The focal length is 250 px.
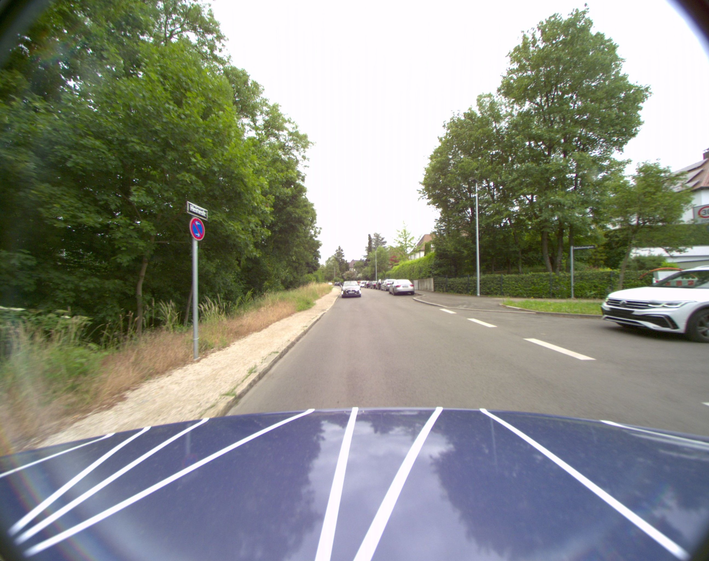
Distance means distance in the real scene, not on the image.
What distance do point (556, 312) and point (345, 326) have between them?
804 centimetres

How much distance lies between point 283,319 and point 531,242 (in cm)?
2118

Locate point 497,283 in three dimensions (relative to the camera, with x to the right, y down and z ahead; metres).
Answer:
(9.34, -0.01, 16.42)

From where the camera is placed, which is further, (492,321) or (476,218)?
(476,218)

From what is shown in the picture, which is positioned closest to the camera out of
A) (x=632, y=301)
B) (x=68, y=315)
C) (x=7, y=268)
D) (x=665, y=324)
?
(x=7, y=268)

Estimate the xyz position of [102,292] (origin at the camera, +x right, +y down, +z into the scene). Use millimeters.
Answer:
(-6830, 249, 6715)

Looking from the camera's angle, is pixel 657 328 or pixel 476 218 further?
pixel 476 218

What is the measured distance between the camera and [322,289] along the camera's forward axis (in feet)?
80.7

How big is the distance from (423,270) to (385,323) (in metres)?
18.0

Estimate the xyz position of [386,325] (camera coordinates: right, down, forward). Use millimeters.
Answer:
(1116, 1515, 8994)

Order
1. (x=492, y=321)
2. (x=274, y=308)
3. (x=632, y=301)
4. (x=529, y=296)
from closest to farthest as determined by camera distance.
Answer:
(x=632, y=301) < (x=492, y=321) < (x=274, y=308) < (x=529, y=296)

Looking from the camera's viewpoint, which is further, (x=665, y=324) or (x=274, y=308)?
(x=274, y=308)

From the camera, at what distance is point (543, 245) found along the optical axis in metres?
20.4

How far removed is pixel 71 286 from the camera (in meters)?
6.24

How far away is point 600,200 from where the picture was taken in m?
15.3

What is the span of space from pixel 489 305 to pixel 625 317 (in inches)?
281

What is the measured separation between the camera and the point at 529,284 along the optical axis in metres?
15.2

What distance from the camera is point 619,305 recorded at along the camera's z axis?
20.7 feet

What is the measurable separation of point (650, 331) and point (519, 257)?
15.0m

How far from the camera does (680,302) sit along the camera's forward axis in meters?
5.35

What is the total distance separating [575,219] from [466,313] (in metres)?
10.8

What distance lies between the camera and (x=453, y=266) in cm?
2342

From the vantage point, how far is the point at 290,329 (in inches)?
318
